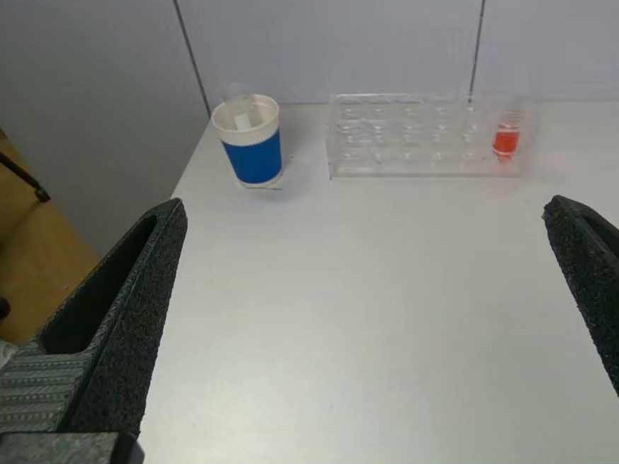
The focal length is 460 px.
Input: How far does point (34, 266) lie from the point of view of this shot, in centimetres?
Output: I'd estimate 175.8 centimetres.
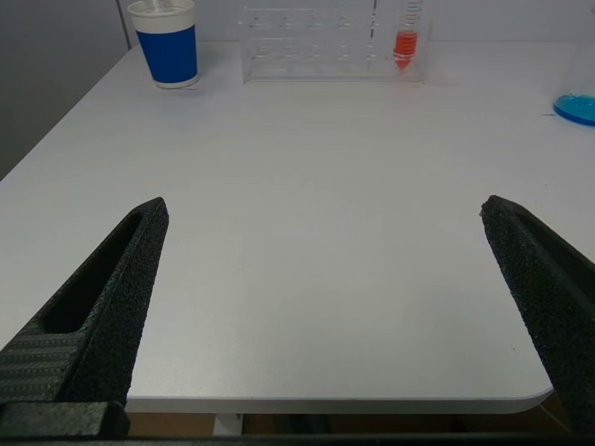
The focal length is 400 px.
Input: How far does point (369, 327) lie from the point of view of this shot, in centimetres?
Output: I'd estimate 24.1 centimetres.
